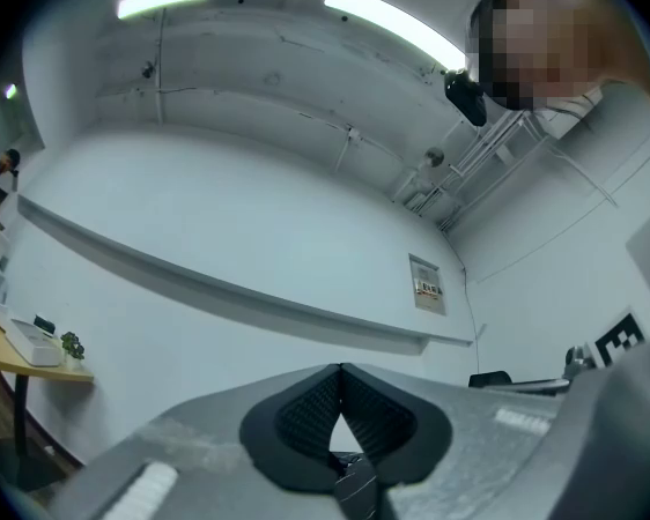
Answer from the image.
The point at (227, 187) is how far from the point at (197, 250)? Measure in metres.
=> about 0.57m
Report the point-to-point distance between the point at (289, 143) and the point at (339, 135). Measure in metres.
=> about 0.53m
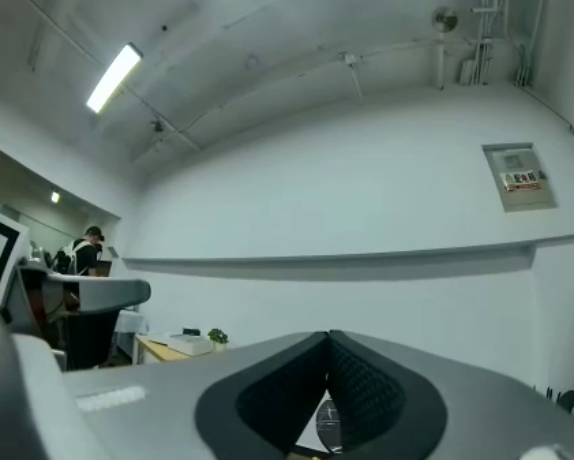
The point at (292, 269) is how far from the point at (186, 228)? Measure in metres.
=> about 1.40m
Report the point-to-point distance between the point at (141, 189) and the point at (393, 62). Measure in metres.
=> about 4.38m
